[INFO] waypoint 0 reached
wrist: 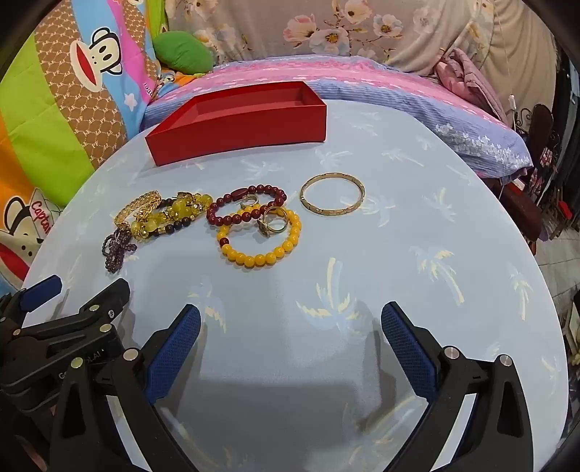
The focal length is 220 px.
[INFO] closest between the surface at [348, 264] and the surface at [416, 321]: The surface at [416, 321]
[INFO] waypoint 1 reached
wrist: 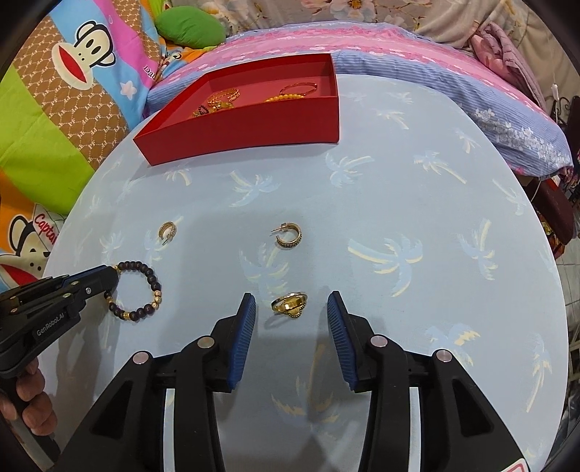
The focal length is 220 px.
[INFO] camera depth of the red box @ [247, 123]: 19 centimetres
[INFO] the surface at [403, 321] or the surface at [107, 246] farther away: The surface at [107, 246]
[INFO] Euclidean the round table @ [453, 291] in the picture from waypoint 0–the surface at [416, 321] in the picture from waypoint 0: 4 centimetres
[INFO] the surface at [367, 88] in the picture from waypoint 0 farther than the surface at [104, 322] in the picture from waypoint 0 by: 34 centimetres
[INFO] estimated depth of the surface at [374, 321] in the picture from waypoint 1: 12 centimetres
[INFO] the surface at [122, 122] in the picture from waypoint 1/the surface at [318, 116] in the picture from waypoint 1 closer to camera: The surface at [318, 116] in the picture from waypoint 1
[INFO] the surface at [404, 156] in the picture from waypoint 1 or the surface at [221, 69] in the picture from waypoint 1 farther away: The surface at [221, 69] in the picture from waypoint 1
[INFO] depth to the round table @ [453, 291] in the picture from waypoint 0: 13 centimetres
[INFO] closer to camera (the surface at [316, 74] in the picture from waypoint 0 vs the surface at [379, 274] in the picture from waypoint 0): The surface at [379, 274] in the picture from waypoint 0
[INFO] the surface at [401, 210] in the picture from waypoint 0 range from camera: 18 centimetres
